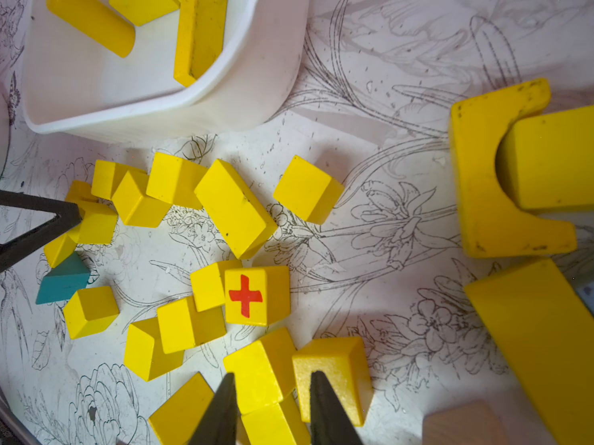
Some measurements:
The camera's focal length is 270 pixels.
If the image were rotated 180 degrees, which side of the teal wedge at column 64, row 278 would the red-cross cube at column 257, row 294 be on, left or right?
left
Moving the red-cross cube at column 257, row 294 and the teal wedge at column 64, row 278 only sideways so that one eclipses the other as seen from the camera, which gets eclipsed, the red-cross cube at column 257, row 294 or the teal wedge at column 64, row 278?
the teal wedge
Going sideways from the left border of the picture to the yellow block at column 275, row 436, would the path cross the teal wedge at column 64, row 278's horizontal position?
yes
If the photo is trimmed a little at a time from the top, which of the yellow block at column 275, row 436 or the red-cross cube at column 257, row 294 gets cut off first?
the red-cross cube
